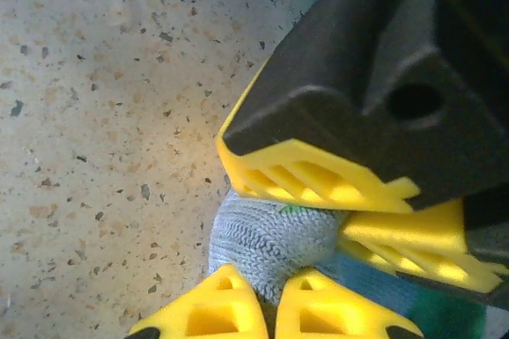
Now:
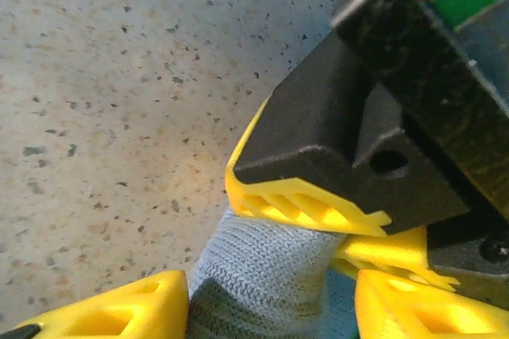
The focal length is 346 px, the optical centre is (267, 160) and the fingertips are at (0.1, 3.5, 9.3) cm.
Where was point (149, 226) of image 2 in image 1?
[110, 214]
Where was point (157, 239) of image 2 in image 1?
[118, 230]
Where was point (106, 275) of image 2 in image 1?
[47, 269]
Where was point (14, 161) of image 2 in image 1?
out of view
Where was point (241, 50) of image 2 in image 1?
[248, 12]
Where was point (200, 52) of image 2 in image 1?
[198, 6]
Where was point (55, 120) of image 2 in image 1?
out of view
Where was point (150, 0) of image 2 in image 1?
out of view
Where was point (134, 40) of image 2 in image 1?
out of view
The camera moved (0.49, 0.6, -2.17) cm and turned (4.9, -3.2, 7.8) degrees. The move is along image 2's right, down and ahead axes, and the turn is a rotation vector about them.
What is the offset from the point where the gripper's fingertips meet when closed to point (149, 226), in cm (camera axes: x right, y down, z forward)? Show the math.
Same point in image 1: (110, 214)
Lens distortion: small
Corrected for the turn = (110, 214) rotated by (-4.9, 3.2, -7.8) degrees = (141, 263)
Disparity in y = 263 − 226 = 37 px
Pixels from centre = 263 − 160 = 103 px
Depth = (focal length × move down − pixels from centre × move ahead) ÷ disparity = (346 × 0.6 − 103 × (-2.17)) ÷ 37 = (207.6 − (-223.51)) ÷ 37 = 431.11 ÷ 37 = 11.7 cm
Right of the camera = (x − centre x) × depth ÷ focal length = (149 − 267) × 11.7 ÷ 346 = -4.0 cm
Down from the camera = (y − centre y) × depth ÷ focal length = (226 − 160) × 11.7 ÷ 346 = 2.2 cm
From the fingertips = (right, down, depth) − fingertips = (-4.0, 2.2, 11.7) − (0.1, 3.5, 9.3) = (-4.1, -1.3, 2.4) cm
Between the fingers? no
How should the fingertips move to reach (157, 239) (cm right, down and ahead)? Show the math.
Same point in image 1: (118, 230)
Lens distortion: small
Corrected for the turn = (118, 230) rotated by (-4.9, 3.2, -7.8) degrees = (150, 278)
Disparity in y = 278 − 239 = 39 px
Pixels from centre = 278 − 160 = 118 px
Depth = (focal length × move down − pixels from centre × move ahead) ÷ disparity = (346 × 0.6 − 118 × (-2.17)) ÷ 39 = (207.6 − (-256.06)) ÷ 39 = 463.66 ÷ 39 = 11.9 cm
Right of the camera = (x − centre x) × depth ÷ focal length = (157 − 267) × 11.9 ÷ 346 = -3.8 cm
Down from the camera = (y − centre y) × depth ÷ focal length = (239 − 160) × 11.9 ÷ 346 = 2.7 cm
From the fingertips = (right, down, depth) − fingertips = (-3.8, 2.7, 11.9) − (0.1, 3.5, 9.3) = (-3.9, -0.8, 2.6) cm
Between the fingers? no
